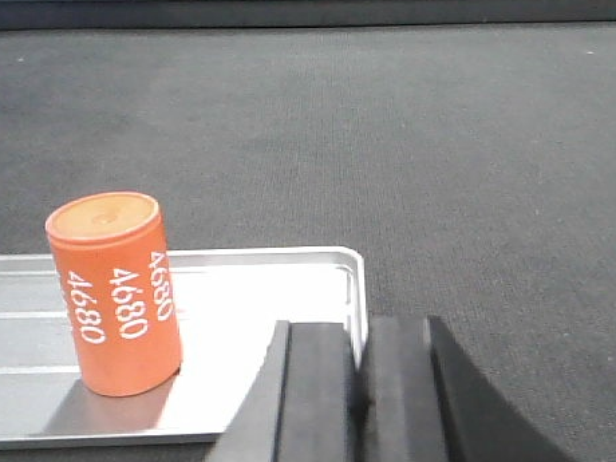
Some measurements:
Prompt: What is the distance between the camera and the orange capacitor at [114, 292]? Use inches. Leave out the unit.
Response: 11.1

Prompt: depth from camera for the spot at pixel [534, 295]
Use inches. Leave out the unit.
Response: 14.2

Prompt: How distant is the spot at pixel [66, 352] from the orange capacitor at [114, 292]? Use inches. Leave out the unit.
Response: 2.9

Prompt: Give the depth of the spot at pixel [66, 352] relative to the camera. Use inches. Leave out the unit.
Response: 13.3

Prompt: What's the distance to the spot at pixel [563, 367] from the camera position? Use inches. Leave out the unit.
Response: 12.3

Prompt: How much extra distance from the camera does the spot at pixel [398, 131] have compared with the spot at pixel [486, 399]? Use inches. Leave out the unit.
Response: 19.6

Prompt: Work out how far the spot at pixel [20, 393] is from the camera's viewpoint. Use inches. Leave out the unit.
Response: 12.3

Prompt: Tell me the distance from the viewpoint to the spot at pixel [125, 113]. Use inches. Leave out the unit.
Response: 25.9

